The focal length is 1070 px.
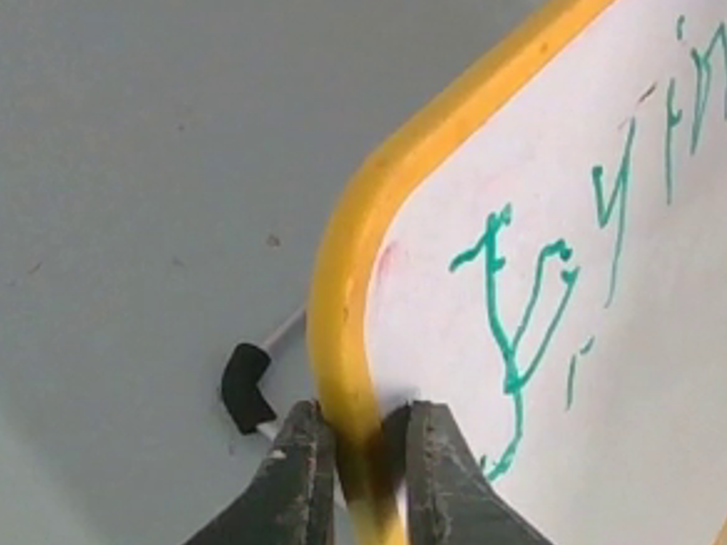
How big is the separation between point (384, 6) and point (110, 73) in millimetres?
119

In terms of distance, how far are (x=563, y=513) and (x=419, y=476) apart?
99mm

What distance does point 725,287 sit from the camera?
0.863ft

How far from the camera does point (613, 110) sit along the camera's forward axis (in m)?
0.181

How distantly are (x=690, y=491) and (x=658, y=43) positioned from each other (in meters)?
0.137

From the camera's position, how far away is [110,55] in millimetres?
343

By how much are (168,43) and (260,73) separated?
32mm

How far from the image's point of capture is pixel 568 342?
18.6 cm

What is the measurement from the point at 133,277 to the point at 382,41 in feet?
0.479

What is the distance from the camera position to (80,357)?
0.953 feet

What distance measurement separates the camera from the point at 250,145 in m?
0.350

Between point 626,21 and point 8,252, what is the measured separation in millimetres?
188

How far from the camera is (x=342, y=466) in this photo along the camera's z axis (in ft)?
0.425

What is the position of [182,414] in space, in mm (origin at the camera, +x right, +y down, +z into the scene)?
(-49, 39, 295)

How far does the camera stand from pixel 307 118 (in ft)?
1.202

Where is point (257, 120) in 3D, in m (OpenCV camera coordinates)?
(-0.035, -0.050, 0.356)

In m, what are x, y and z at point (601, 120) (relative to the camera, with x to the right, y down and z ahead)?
(0.039, -0.025, 0.177)

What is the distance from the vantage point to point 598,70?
0.567ft
